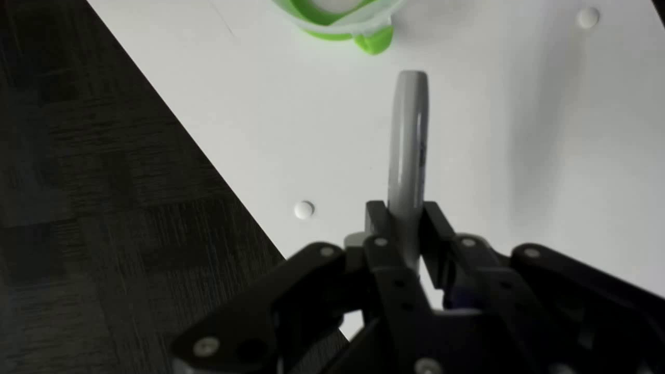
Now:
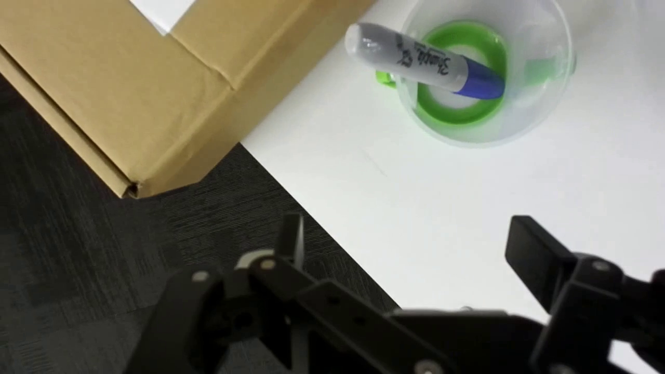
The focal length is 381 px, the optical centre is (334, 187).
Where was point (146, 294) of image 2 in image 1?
[14, 212]
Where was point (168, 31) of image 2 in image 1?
out of view
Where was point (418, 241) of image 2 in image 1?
[263, 120]
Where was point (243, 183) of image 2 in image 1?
[144, 102]
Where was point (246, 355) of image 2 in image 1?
[126, 290]
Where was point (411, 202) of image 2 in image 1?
[260, 73]
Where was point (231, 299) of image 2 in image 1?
on the gripper
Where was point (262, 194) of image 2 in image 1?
[164, 118]
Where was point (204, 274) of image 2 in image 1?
on the gripper
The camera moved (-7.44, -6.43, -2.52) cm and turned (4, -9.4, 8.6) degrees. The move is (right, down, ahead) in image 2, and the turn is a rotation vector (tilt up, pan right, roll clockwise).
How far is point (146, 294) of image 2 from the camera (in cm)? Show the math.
Same point in image 1: (14, 212)
Lens distortion: small
Without the rotation = (14, 212) rotated by (-4, 9.4, -8.6) degrees = (114, 273)
Shift in x = 114 - 146 = -32 px
Pixels from centre = 114 - 334 = -220 px
Depth = (focal length * move right - pixels from centre * move ahead) / shift = (381 * (-7.44) - (-220) * (-2.52)) / (-32) = (-2834.64 - 554.4) / (-32) = -3389.04 / (-32) = 105.9 cm
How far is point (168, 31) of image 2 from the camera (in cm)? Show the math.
Same point in image 1: out of view, so can't triangulate
Depth ~ 20.3 cm
